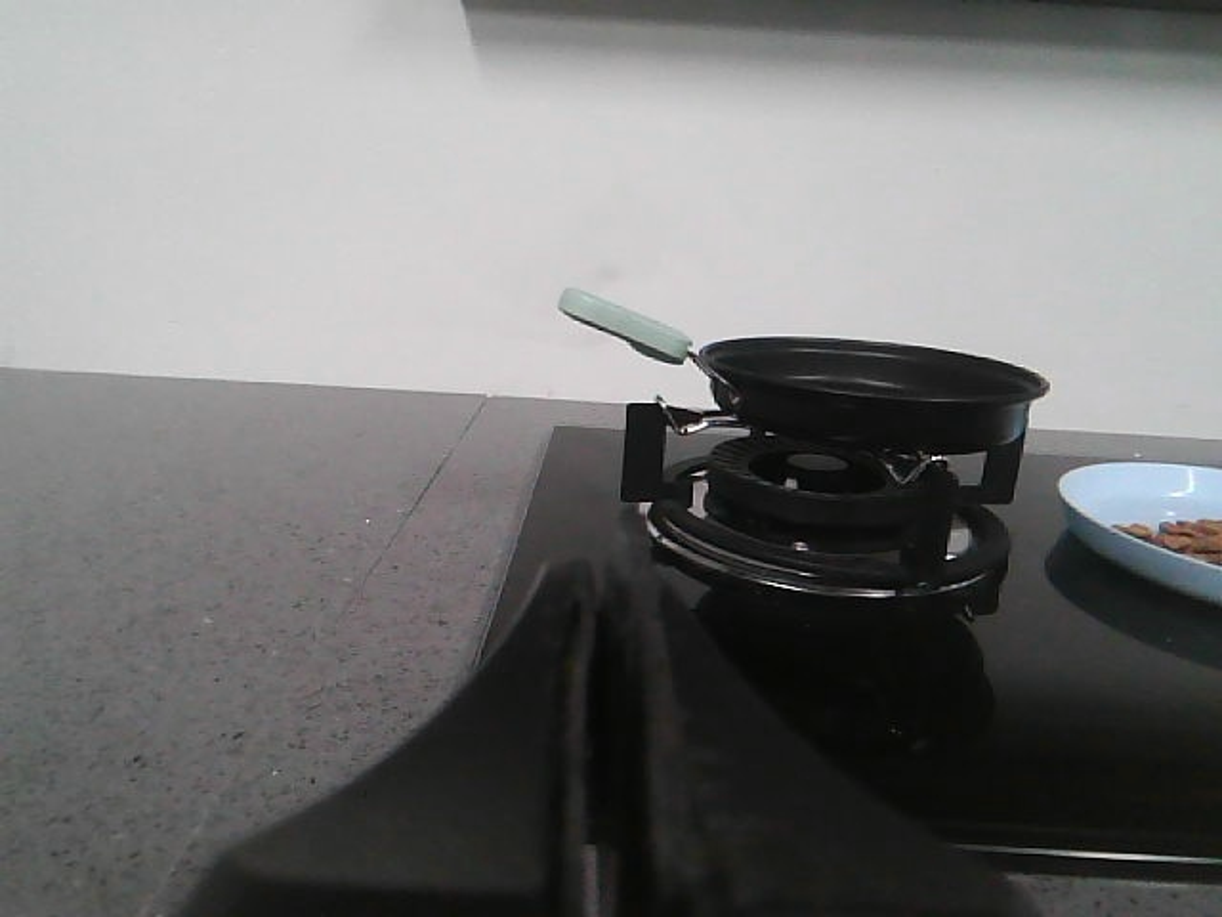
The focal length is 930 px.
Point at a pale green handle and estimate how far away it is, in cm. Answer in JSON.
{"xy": [655, 339], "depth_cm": 41.3}
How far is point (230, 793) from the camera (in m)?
0.267
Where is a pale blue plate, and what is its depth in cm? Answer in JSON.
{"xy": [1110, 495], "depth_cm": 50.5}
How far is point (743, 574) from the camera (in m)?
0.408
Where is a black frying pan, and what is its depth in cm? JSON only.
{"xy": [825, 390], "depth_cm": 38.6}
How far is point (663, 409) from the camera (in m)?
0.448
